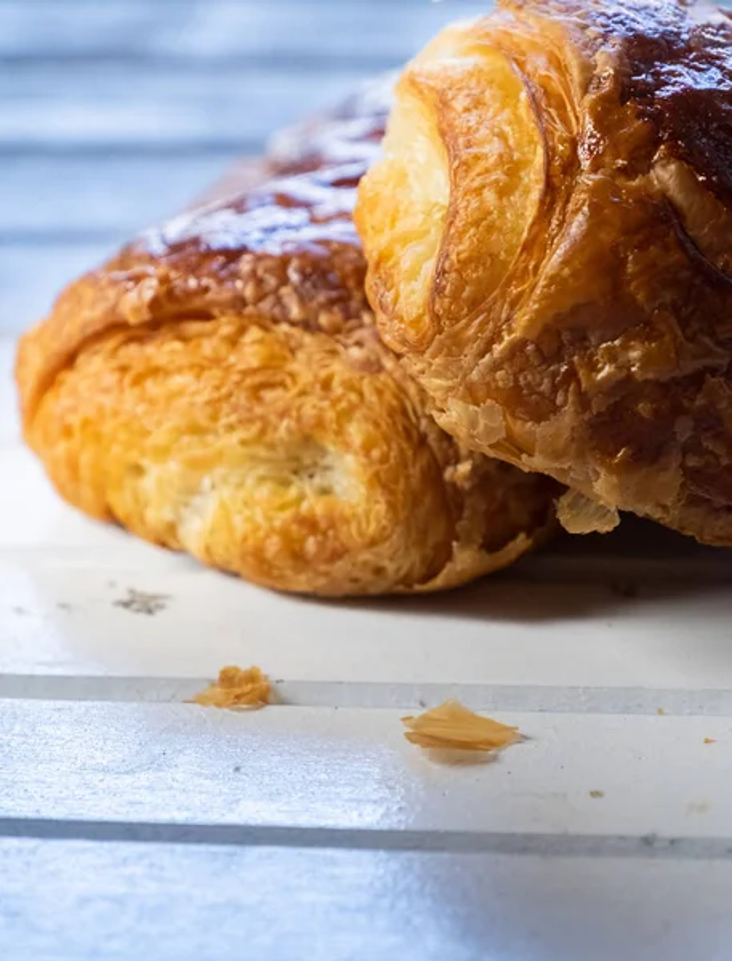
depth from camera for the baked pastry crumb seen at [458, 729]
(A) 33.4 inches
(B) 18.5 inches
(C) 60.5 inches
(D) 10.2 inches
D

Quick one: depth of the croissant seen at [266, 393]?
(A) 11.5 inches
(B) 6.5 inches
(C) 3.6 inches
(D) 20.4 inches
A

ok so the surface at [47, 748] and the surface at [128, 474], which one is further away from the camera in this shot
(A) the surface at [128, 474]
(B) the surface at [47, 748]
A

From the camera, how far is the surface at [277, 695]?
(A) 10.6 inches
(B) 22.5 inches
A

